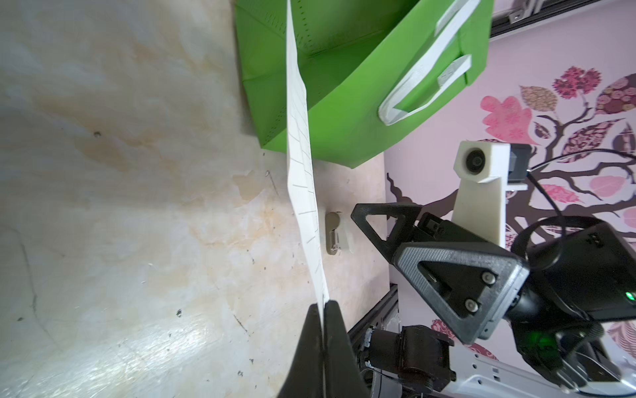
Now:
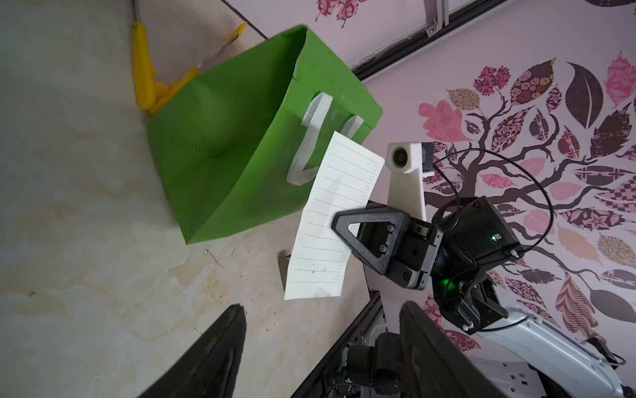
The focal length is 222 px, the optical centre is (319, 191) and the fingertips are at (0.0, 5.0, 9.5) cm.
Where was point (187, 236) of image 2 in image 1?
[262, 140]
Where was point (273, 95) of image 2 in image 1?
out of view
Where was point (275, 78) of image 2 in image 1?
out of view
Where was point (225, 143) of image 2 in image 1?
[328, 39]
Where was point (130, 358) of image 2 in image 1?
[185, 255]
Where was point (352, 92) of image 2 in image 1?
[478, 18]
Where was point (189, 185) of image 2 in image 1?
[270, 85]
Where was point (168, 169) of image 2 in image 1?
[252, 59]
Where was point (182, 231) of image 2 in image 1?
[256, 134]
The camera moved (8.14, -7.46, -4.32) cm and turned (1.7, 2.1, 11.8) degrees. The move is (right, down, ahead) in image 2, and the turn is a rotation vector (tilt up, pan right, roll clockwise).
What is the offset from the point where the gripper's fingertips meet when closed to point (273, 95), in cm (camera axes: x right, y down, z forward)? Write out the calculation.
Match in image 1: out of view, so can't triangulate
Depth ≈ 20.6 cm
Right of the camera ≈ -4.3 cm
Down from the camera ≈ -8.4 cm
From the fingertips = (right, down, depth) − fingertips = (-4.3, -8.4, 20.6) − (0.0, 5.0, 9.5) = (-4.3, -13.4, 11.1) cm
Between the fingers? no
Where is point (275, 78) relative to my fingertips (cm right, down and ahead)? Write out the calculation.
Match in image 1: out of view, so can't triangulate
Depth ≈ 19.5 cm
Right of the camera ≈ -3.9 cm
Down from the camera ≈ -9.3 cm
From the fingertips = (right, down, depth) − fingertips = (-3.9, -9.3, 19.5) − (0.0, 5.0, 9.5) = (-3.9, -14.3, 10.0) cm
Between the fingers? no
